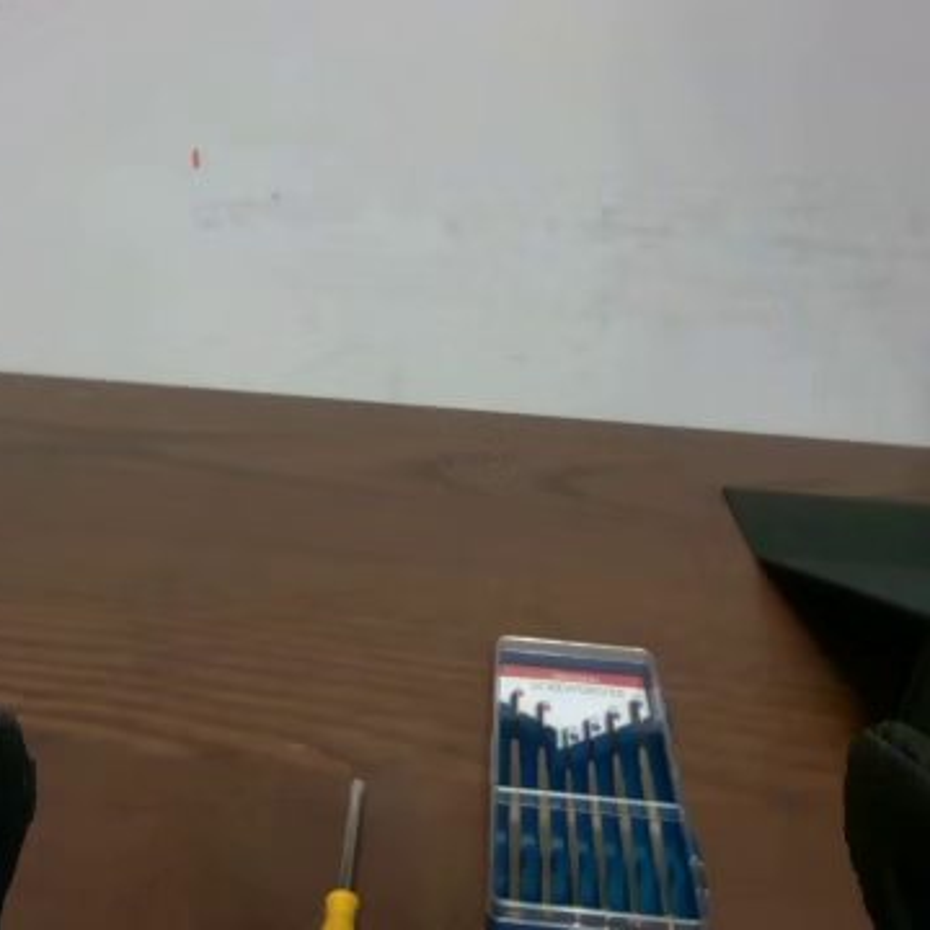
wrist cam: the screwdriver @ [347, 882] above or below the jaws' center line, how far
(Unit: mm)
Down 176 mm
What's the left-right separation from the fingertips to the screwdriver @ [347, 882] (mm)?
Left 32 mm
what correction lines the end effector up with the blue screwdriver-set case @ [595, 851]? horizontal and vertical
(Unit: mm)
Right 52 mm and down 168 mm
